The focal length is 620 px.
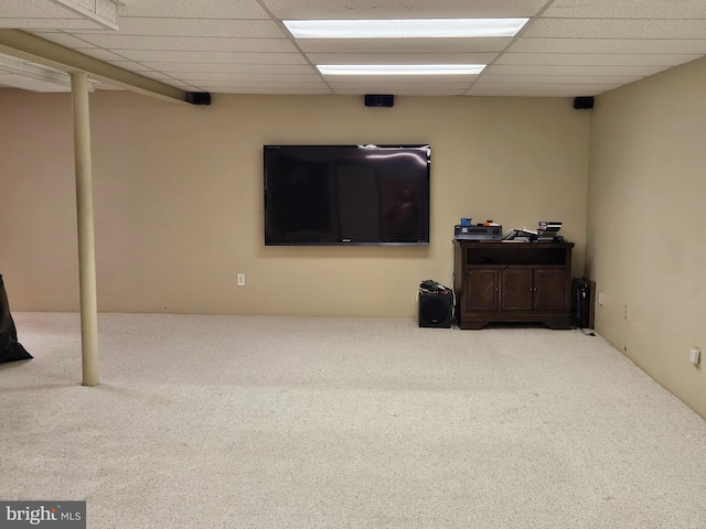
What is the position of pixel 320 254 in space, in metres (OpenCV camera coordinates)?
(-0.34, -0.11, 6.45)

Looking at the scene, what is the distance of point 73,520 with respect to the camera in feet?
8.75

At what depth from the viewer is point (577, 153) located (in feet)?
20.3

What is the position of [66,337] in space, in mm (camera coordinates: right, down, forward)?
(-2621, 672, 5645)

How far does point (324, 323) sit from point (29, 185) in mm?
3484

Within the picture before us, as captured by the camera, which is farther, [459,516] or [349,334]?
[349,334]

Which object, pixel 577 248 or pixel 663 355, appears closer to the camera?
pixel 663 355

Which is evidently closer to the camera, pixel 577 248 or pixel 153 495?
pixel 153 495

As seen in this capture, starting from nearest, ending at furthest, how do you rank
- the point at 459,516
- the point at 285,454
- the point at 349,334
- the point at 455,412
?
the point at 459,516 → the point at 285,454 → the point at 455,412 → the point at 349,334

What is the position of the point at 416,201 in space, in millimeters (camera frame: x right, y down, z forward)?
(643, -643, 6246)

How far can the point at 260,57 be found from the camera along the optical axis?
4.18 metres

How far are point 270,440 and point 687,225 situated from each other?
3.02 meters

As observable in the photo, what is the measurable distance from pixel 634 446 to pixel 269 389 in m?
2.30

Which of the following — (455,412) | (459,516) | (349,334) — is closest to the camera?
(459,516)

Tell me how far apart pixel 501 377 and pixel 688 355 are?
4.07ft

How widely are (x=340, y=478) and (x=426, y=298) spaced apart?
3.16 meters

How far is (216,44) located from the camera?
12.3ft

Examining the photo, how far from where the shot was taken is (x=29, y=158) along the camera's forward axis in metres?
6.52

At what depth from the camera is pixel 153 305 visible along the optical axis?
6.62m

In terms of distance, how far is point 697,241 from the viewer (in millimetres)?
3953

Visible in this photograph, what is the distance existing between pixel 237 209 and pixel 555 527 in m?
4.69

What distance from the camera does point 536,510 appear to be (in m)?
2.71

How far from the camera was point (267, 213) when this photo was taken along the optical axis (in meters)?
6.33
